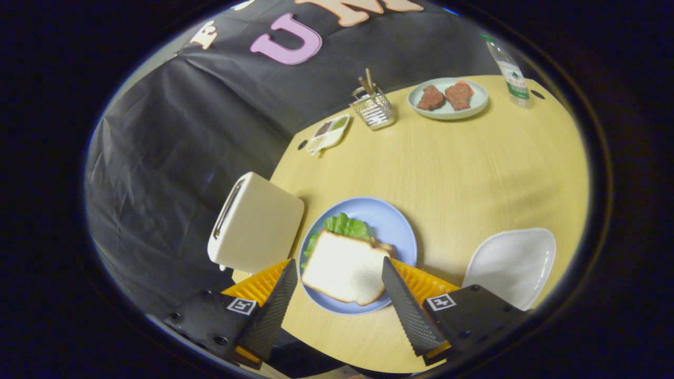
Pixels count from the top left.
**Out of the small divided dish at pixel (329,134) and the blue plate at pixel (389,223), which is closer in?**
the blue plate

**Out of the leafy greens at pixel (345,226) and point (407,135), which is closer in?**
the leafy greens at pixel (345,226)

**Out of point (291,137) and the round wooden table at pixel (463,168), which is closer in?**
the round wooden table at pixel (463,168)

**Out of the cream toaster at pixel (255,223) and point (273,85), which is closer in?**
the cream toaster at pixel (255,223)

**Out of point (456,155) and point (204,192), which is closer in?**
point (456,155)

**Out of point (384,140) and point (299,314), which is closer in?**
point (299,314)

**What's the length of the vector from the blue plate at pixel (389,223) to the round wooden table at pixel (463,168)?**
approximately 15.9 centimeters

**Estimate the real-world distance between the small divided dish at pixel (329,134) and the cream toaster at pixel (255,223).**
approximately 38.2 centimeters

